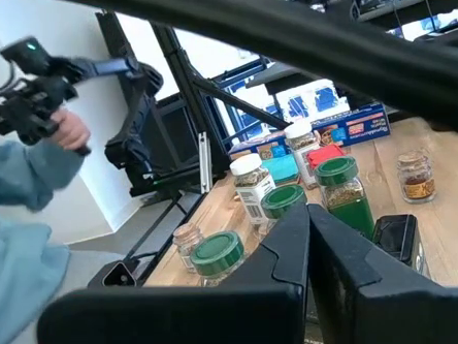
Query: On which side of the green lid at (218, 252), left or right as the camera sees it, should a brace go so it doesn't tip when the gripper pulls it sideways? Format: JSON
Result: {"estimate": "right"}
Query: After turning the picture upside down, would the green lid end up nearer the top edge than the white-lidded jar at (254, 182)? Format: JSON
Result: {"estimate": "yes"}
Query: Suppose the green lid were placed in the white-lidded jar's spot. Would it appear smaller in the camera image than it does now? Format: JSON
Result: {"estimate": "yes"}
